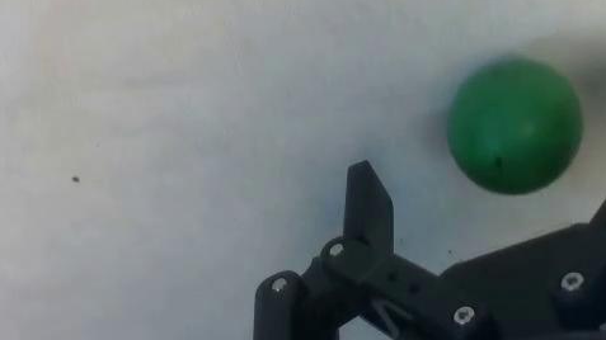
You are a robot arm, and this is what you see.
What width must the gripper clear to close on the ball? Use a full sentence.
Width-wise, the ball comes in at 4.3cm.
